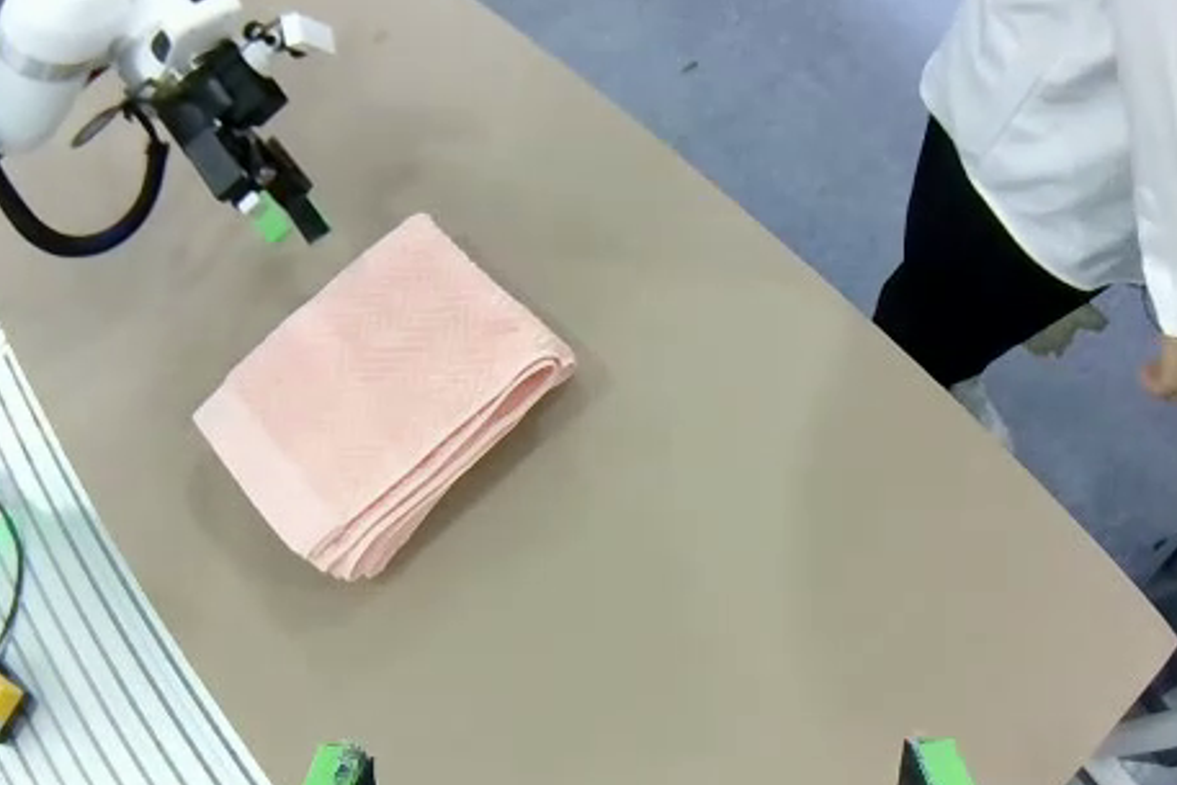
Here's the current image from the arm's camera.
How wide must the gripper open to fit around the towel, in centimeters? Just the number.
24.5

